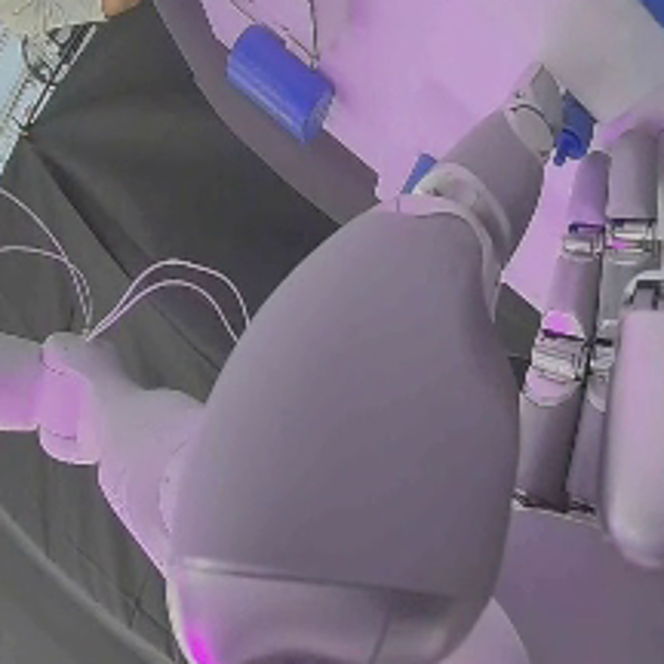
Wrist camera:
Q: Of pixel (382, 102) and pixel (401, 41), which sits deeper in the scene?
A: pixel (382, 102)
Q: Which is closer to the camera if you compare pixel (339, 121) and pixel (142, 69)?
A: pixel (339, 121)
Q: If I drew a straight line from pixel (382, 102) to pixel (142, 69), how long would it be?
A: 1.190 metres
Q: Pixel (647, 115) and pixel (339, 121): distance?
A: 0.227 metres
